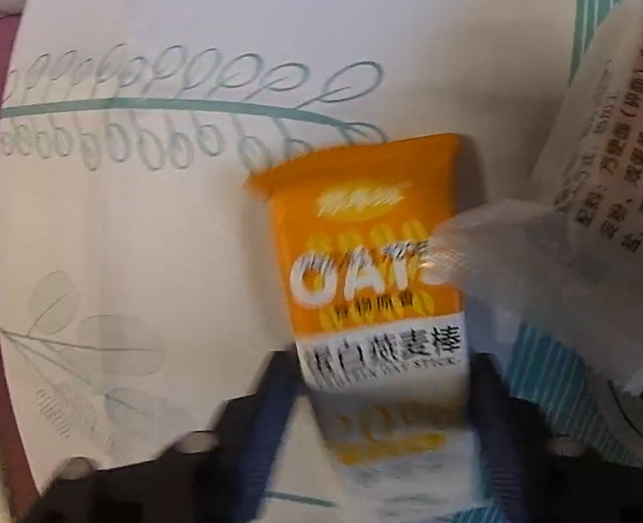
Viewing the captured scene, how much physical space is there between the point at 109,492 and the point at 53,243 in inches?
2.83

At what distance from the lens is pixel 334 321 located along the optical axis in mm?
95

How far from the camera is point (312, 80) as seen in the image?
0.296 ft

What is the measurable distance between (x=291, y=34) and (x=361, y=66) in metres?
0.02

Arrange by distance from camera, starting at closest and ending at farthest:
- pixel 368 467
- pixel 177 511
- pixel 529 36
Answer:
pixel 177 511 → pixel 529 36 → pixel 368 467

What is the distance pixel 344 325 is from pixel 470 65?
0.07 metres

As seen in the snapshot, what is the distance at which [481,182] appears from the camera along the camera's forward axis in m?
0.09

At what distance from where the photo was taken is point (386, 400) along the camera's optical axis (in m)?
0.10

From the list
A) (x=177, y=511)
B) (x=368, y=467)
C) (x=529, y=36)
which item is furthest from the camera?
(x=368, y=467)

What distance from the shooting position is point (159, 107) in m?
0.10

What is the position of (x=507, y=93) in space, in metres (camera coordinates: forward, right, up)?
(0.085, 0.042, 0.039)

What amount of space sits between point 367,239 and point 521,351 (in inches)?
1.99

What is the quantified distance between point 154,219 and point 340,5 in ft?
0.22

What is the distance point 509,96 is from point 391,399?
7.8cm

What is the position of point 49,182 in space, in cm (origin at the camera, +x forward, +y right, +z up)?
(10.3, -7.9, 2.2)

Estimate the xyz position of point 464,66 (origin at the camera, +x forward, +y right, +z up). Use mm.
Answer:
(85, 32, 45)

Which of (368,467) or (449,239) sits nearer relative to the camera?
(449,239)

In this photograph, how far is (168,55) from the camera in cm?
9.3

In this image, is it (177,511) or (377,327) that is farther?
(377,327)

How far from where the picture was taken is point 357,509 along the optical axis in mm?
111

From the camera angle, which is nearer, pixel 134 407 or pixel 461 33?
pixel 461 33

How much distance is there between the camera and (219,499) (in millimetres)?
69

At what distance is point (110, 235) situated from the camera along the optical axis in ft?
0.34
